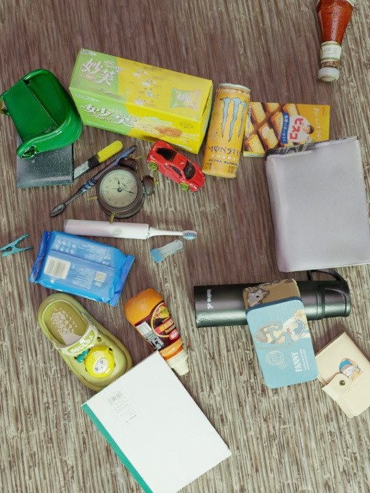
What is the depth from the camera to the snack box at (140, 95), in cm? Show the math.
Opposite edges: (69, 83), (209, 118)
True size across the view ≈ 22.9 cm
Apparent size = √((209 - 69)² + (118 - 83)²) = 144 px
Focal length ≈ 630 px
Depth = focal length × true size / apparent size = 630 × 22.9 / 144 = 100.2 cm
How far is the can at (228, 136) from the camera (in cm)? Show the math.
Opposite edges: (236, 84), (218, 177)
True size across the view ≈ 15.4 cm
Apparent size = √((236 - 218)² + (177 - 84)²) = 95 px
Depth = focal length × true size / apparent size = 630 × 15.4 / 95 = 102.1 cm
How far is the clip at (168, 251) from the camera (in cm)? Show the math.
Opposite edges: (152, 257), (183, 244)
True size across the view ≈ 5.6 cm
Apparent size = √((183 - 152)² + (257 - 244)²) = 34 px
Depth = focal length × true size / apparent size = 630 × 5.6 / 34 = 103.8 cm
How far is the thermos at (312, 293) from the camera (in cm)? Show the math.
Opposite edges: (195, 311), (349, 291)
True size across the view ≈ 25.0 cm
Apparent size = √((349 - 195)² + (311 - 291)²) = 155 px
Depth = focal length × true size / apparent size = 630 × 25.0 / 155 = 101.6 cm
